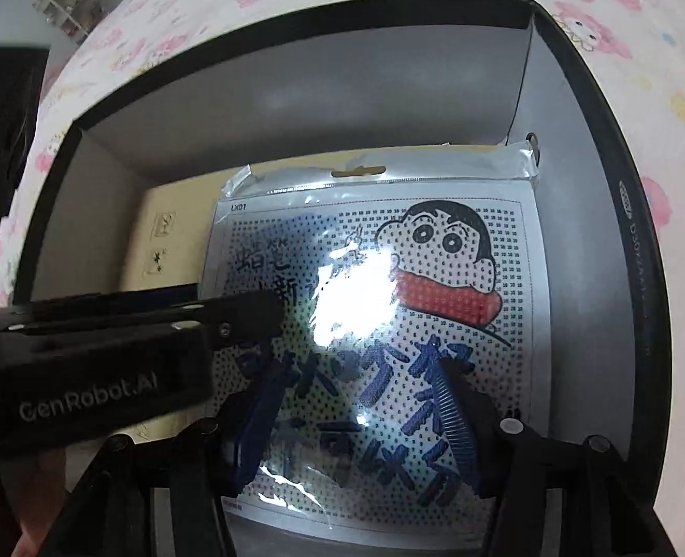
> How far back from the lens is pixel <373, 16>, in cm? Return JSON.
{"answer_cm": 10.0}
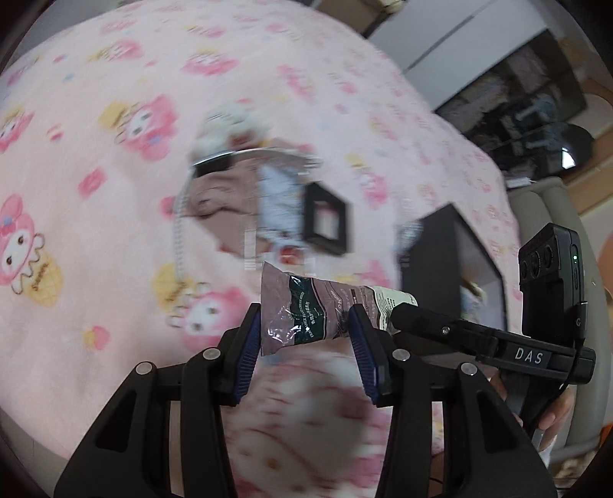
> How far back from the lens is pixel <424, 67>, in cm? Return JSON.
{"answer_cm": 120.7}
